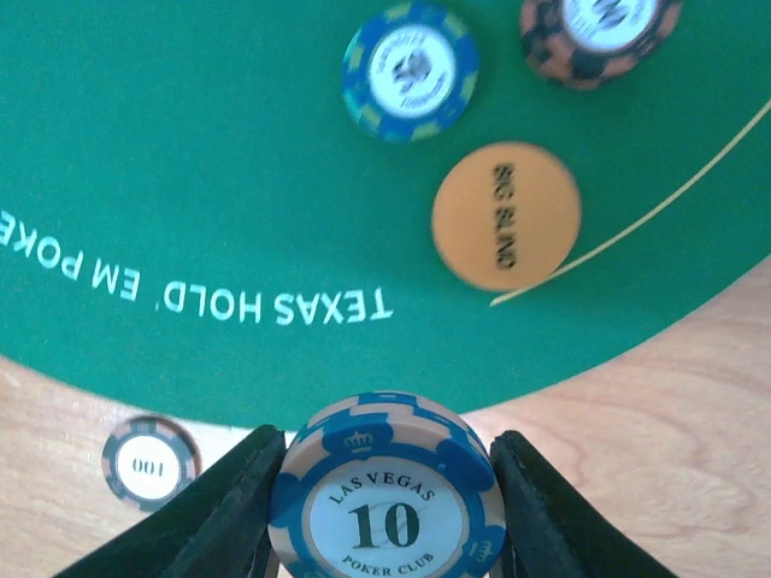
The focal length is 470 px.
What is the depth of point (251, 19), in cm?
16.1
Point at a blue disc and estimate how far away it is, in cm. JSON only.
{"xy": [411, 65], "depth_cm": 14.6}
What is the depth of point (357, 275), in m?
0.171
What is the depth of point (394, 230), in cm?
16.7
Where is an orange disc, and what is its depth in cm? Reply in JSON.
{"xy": [507, 205], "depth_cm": 15.8}
